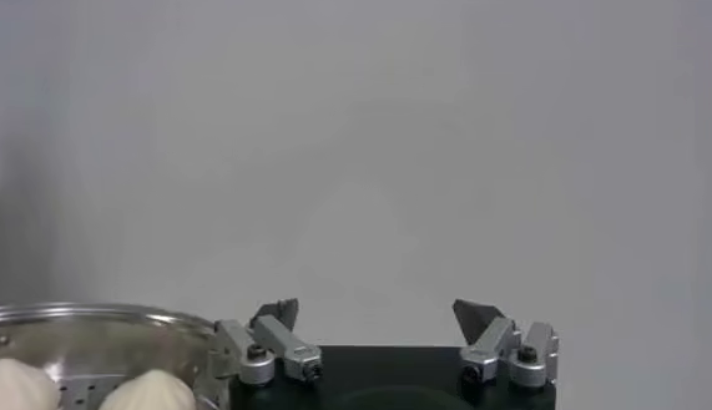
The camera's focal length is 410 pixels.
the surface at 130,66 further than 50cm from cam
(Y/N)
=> Y
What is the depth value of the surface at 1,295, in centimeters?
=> I'd say 100cm.
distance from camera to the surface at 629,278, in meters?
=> 0.39m or so.
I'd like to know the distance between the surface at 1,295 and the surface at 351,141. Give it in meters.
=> Close to 1.03m.
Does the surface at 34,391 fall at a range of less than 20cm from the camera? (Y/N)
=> N
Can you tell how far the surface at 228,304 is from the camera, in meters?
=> I'd estimate 0.66m.
